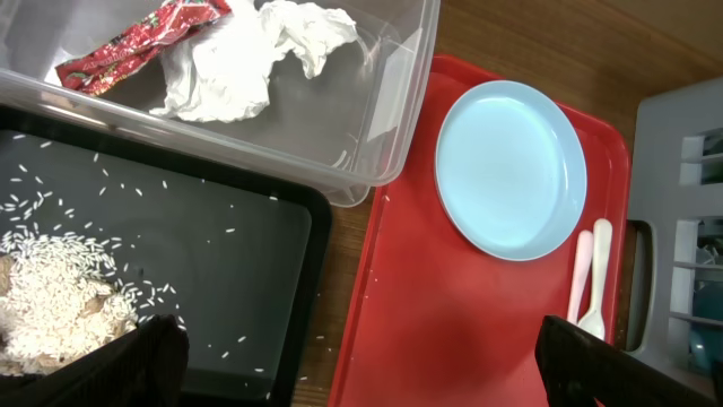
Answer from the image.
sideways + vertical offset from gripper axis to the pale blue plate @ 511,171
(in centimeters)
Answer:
Right: 15.9cm, then down: 6.8cm.
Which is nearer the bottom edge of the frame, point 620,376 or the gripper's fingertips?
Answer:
Point 620,376.
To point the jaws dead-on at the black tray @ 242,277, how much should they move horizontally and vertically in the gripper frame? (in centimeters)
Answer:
Left: 9.9cm, then down: 11.5cm.
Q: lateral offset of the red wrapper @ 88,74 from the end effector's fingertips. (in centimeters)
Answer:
Left: 20.0cm.
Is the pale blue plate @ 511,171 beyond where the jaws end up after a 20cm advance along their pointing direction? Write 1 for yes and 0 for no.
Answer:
1
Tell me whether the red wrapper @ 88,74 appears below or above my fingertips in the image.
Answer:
Above.
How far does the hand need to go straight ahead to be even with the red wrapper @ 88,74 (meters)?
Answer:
0.208m.
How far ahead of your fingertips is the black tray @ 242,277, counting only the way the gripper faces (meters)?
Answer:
0.174m.
